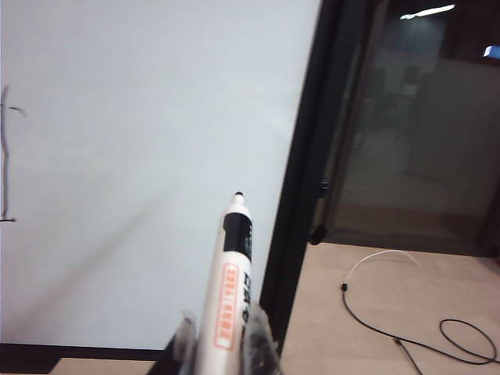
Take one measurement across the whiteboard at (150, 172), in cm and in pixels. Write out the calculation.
Real size ≈ 26.0 cm
Opposite edges: (9, 169), (283, 175)
Apparent size = √((283 - 9)² + (175 - 169)²) = 274 px
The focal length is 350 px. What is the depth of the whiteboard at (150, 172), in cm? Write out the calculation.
Depth = focal length × real size / apparent size = 350 × 26.0 / 274 = 33.2 cm
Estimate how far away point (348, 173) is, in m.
2.157
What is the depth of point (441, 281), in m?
2.036
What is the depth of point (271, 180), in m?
0.362
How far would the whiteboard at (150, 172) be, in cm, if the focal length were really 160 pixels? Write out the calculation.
Depth = focal length × real size / apparent size = 160 × 26.0 / 274 = 15.2 cm
